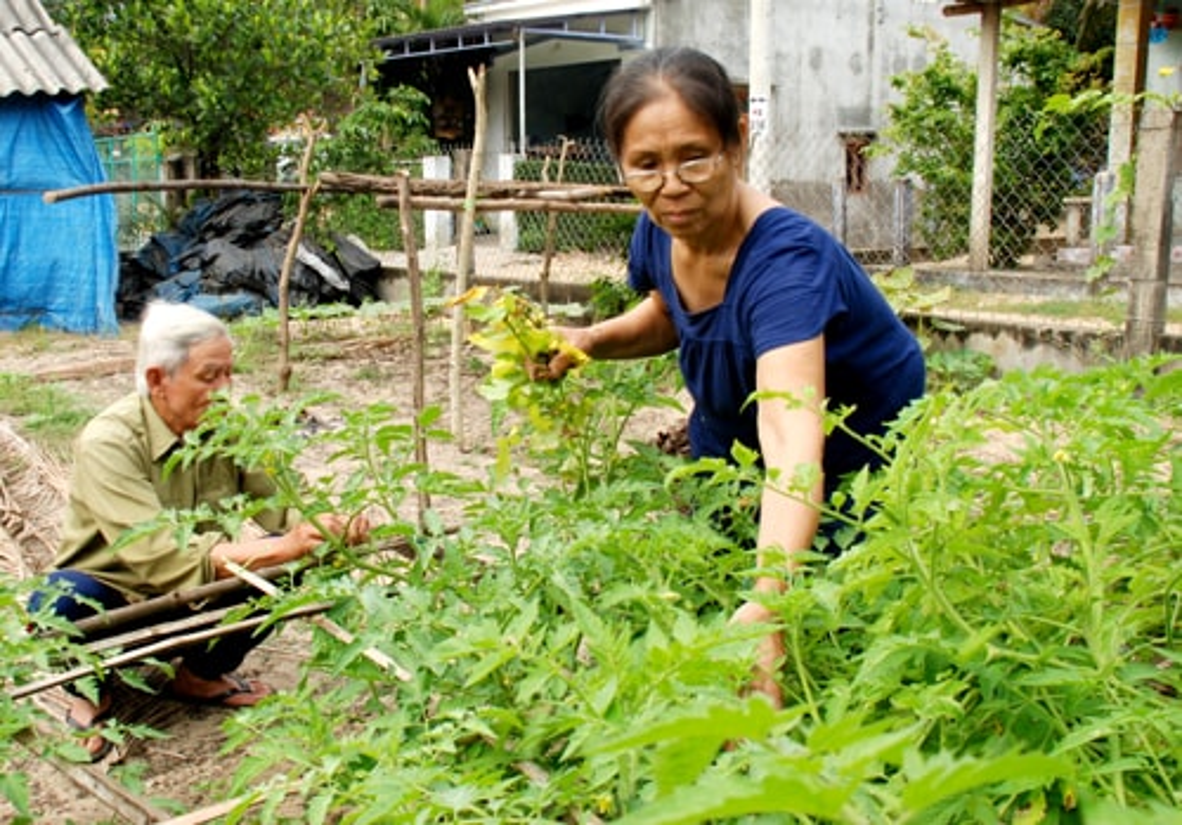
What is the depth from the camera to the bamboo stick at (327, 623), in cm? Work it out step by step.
Opposite edges: (227, 561), (412, 679)
Physical size across the line of sight: about 32.5 cm
Apparent size = sqrt((412 - 227)^2 + (679 - 561)^2) = 219 px
Focal length: about 1180 px
Depth = focal length * physical size / apparent size = 1180 * 32.5 / 219 = 175.1 cm
